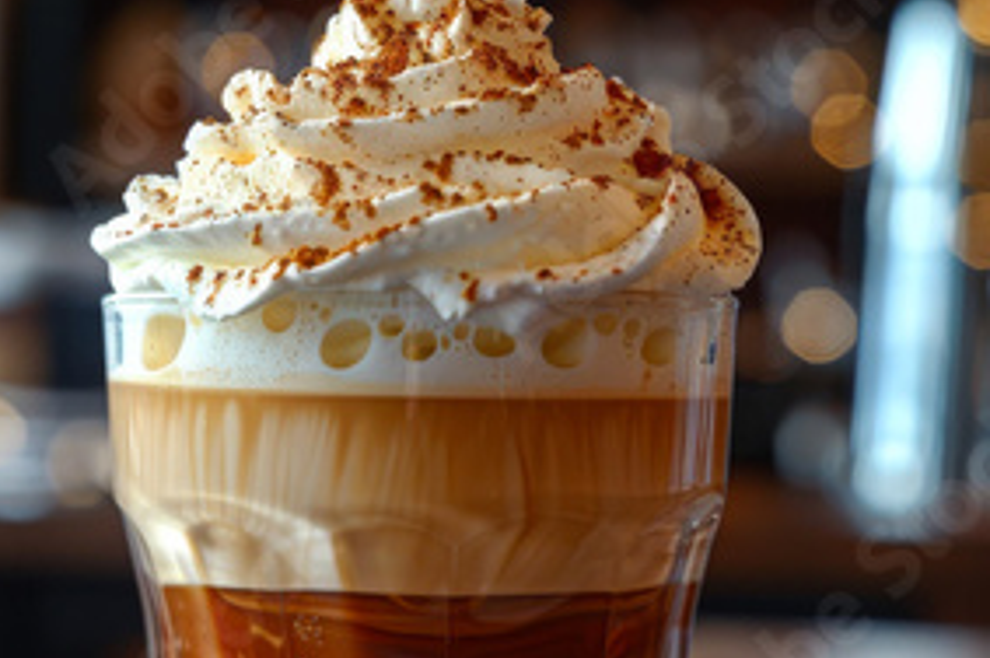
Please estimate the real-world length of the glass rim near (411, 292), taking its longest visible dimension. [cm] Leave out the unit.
7.9

